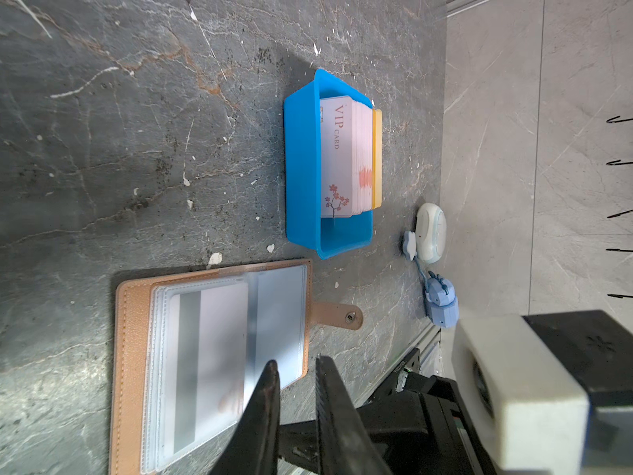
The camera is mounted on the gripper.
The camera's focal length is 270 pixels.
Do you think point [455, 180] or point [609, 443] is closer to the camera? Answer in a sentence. The nearer one is point [609, 443].
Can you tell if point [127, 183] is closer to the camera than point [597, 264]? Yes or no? Yes
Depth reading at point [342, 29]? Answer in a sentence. The depth is 0.277 metres.
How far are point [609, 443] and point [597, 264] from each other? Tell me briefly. roughly 0.671 metres
